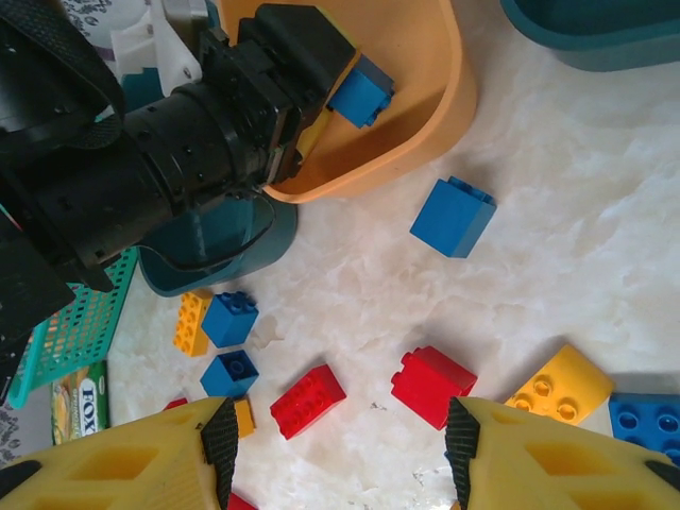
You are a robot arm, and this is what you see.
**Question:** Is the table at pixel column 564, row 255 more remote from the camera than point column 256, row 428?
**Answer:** no

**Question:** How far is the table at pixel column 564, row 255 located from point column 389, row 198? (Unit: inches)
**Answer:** Taking depth into account, the table at pixel column 564, row 255 and point column 389, row 198 are 4.9 inches apart.

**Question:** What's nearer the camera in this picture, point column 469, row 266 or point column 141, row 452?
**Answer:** In this photo, of point column 469, row 266 and point column 141, row 452, the one closer to the camera is point column 141, row 452.

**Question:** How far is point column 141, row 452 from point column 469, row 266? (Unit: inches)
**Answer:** The estimated distance from point column 469, row 266 to point column 141, row 452 is 9.4 inches.

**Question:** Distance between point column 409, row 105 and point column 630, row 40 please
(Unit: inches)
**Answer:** Straight-line distance, point column 409, row 105 to point column 630, row 40: 5.8 inches.

